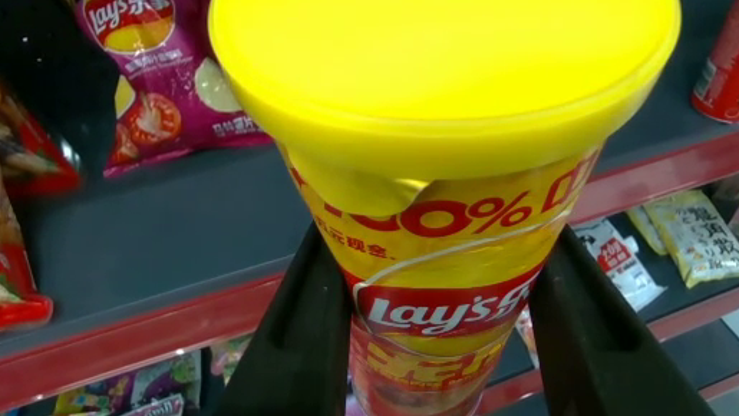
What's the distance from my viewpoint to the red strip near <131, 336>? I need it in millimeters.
327
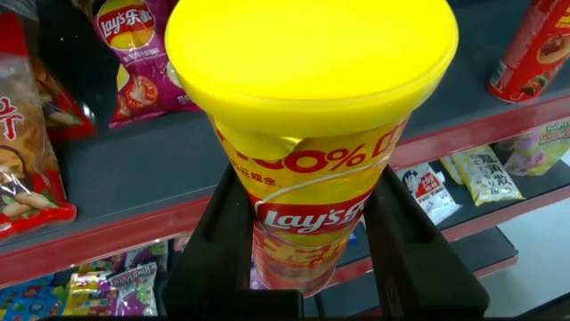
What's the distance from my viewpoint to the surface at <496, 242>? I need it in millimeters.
1080
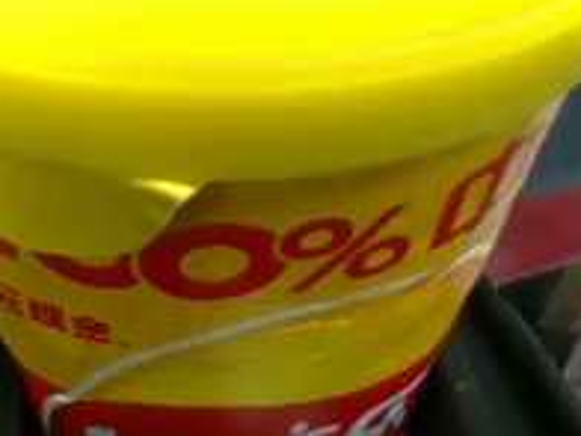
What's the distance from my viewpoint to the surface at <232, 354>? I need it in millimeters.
74
